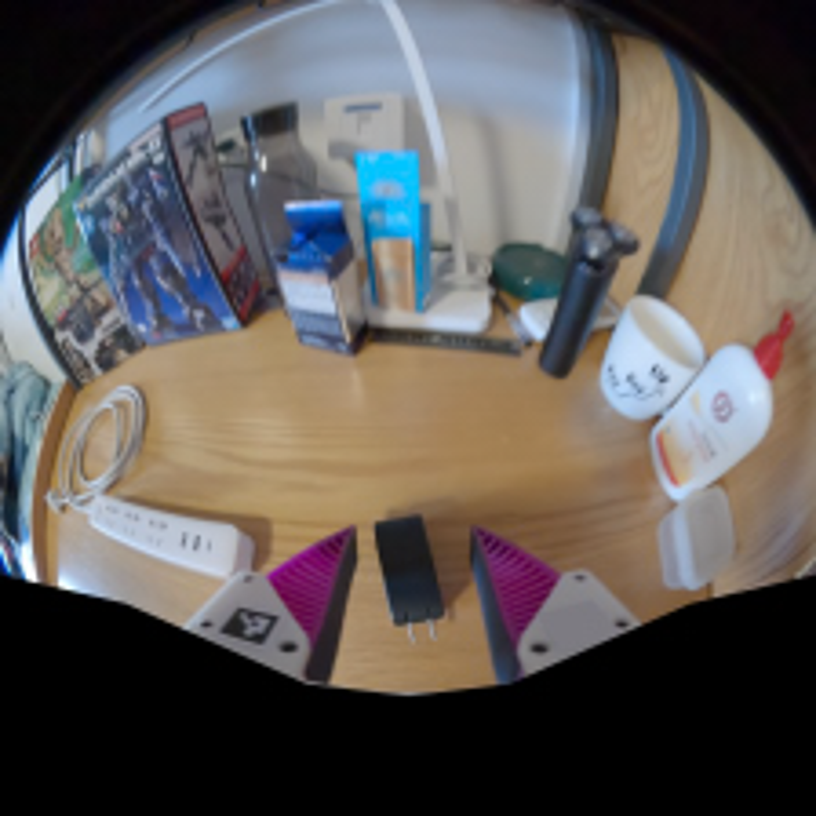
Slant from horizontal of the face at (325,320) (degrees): 89
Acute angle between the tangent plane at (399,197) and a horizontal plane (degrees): 89
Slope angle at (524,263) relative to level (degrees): 4
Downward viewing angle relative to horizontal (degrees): 55
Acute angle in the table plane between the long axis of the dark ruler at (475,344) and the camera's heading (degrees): 79
